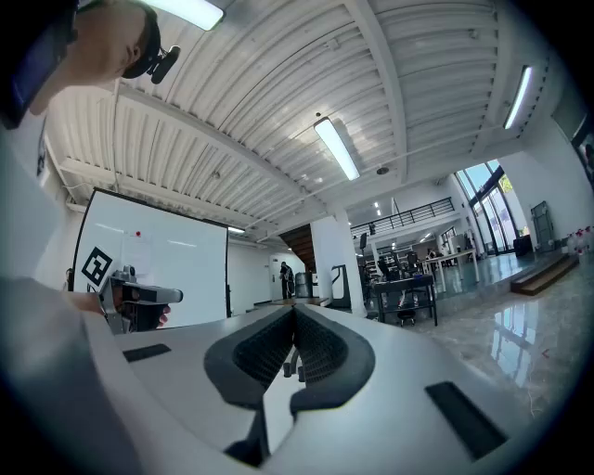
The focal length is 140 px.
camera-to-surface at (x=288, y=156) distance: 2.02 m
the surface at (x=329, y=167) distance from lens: 2.31 m
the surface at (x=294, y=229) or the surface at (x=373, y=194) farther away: the surface at (x=294, y=229)
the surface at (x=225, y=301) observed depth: 1.16 m
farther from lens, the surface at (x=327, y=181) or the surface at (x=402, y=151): the surface at (x=327, y=181)
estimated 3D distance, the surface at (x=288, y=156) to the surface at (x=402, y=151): 1.82 m
